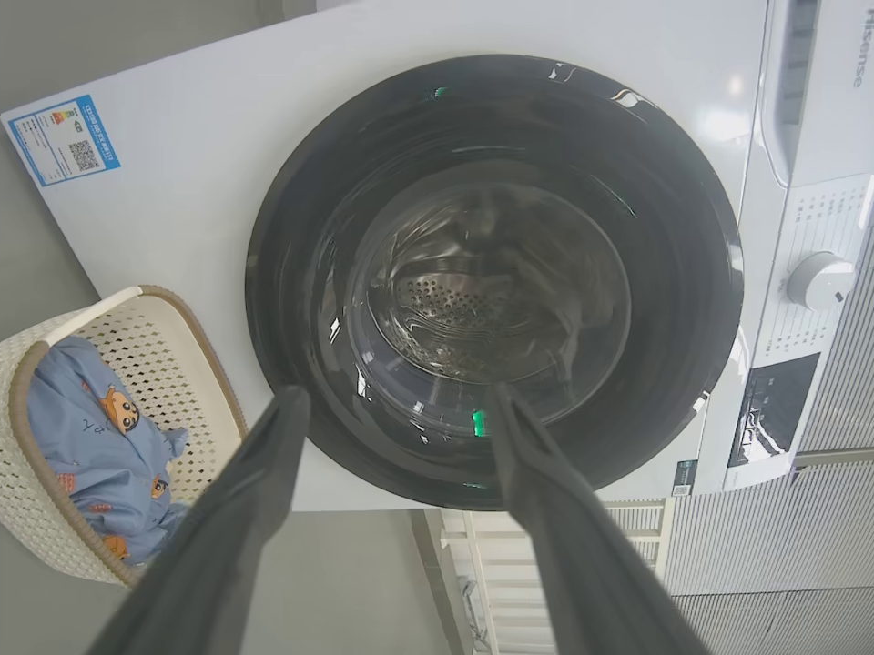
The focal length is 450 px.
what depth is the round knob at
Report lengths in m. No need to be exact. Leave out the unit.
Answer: 0.42
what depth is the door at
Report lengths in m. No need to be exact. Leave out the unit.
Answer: 0.41
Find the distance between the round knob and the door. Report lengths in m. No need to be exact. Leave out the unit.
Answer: 0.49
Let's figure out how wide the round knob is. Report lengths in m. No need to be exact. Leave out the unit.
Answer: 0.05
